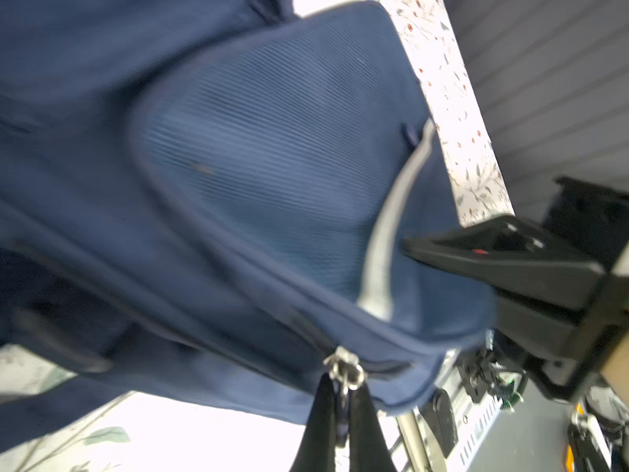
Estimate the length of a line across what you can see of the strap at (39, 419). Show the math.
Actual size ~ 2.3 cm
Edges: (30, 396), (45, 433)
Apparent size = sqrt((45 - 30)**2 + (433 - 396)**2) = 40 px
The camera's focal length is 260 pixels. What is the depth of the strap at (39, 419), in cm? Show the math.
Depth = focal length * actual size / apparent size = 260 * 2.3 / 40 = 14.9 cm
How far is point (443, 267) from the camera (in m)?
0.126
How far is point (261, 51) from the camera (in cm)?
11.6
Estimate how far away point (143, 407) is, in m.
0.183
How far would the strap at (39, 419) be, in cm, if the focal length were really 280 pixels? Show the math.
Depth = focal length * actual size / apparent size = 280 * 2.3 / 40 = 16.1 cm
